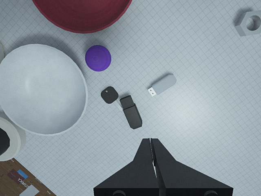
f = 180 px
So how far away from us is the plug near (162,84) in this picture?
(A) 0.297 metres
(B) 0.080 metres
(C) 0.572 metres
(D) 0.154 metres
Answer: (A)
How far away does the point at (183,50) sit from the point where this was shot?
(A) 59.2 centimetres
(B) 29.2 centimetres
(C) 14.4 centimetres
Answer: (B)
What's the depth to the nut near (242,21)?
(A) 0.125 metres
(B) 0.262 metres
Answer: (B)
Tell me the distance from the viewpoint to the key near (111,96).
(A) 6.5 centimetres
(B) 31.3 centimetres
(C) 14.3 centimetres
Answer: (B)
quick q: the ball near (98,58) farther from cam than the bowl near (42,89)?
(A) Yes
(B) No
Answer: (B)
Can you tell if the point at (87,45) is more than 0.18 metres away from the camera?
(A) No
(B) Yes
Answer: (B)
